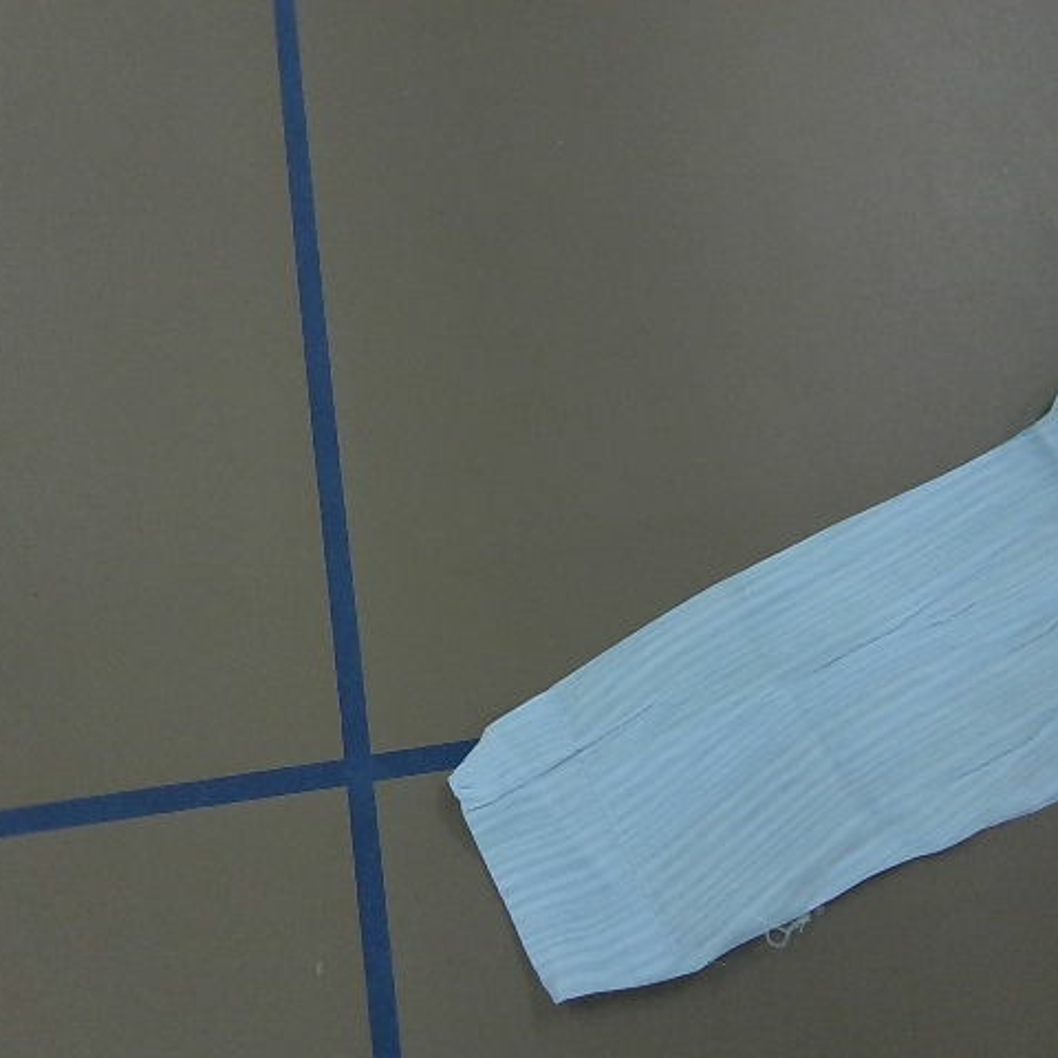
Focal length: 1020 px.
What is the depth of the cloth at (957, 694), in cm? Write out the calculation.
Physical size ≈ 13.0 cm
Edges: (844, 523), (1033, 810)
Size in pixels = √((1033 - 844)² + (810 - 523)²) = 344 px
Depth = focal length · physical size / size in pixels = 1020 · 13.0 / 344 = 38.5 cm
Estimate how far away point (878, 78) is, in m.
0.479
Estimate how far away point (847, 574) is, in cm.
41.2
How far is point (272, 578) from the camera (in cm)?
40.7
